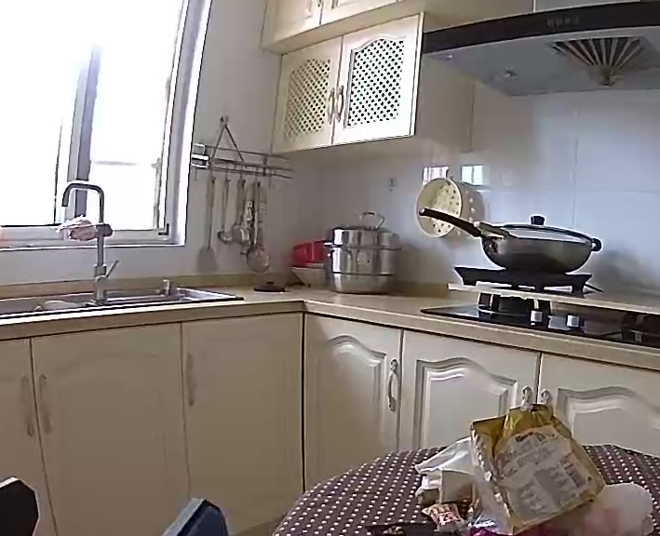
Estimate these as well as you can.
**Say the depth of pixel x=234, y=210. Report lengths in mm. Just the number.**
2264

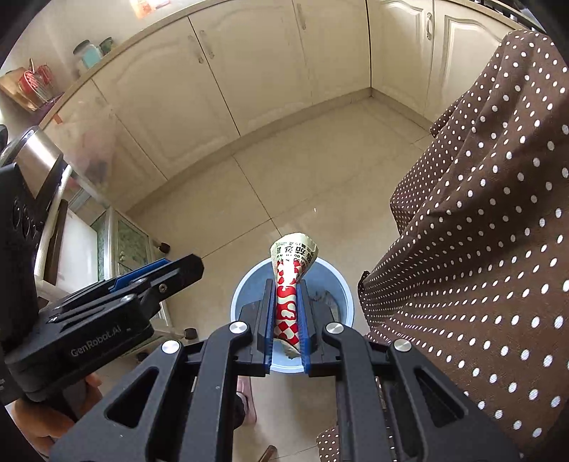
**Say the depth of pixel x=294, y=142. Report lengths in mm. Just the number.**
1007

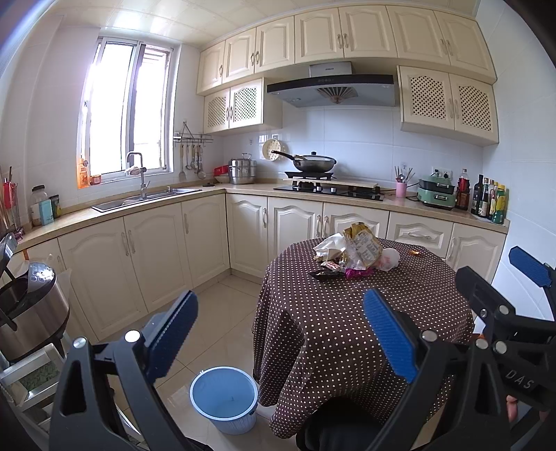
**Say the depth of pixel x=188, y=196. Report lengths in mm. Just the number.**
1352

